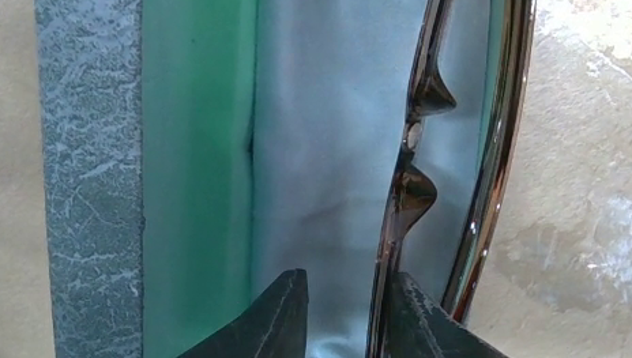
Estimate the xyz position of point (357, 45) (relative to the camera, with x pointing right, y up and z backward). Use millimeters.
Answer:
(11, 35, -160)

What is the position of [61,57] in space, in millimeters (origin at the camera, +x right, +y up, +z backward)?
(-36, 17, -88)

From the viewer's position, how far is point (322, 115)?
164 mm

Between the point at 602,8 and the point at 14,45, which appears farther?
the point at 14,45

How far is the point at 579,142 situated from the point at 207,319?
11.2cm

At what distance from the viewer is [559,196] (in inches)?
6.63

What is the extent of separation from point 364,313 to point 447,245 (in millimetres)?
33

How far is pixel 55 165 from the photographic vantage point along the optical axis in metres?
0.09

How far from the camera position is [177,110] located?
105 millimetres

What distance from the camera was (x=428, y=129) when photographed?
16.2 centimetres

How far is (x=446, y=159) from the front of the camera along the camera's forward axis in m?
0.16

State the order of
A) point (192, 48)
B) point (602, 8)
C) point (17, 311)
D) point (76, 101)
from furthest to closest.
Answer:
point (17, 311)
point (602, 8)
point (192, 48)
point (76, 101)

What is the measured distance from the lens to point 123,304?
98mm

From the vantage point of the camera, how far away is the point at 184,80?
107 mm

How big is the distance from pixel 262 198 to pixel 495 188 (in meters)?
0.06

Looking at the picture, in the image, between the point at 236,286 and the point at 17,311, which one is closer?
the point at 236,286

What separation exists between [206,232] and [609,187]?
4.53 inches

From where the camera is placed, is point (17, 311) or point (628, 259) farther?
point (17, 311)

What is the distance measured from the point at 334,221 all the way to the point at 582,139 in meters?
0.07

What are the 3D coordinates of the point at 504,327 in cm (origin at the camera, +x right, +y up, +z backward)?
(6.0, -4.7, -18.1)

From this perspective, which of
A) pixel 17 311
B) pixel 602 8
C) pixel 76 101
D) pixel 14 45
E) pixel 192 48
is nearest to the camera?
pixel 76 101

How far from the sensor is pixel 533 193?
169 mm

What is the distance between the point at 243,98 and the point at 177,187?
4.8 cm
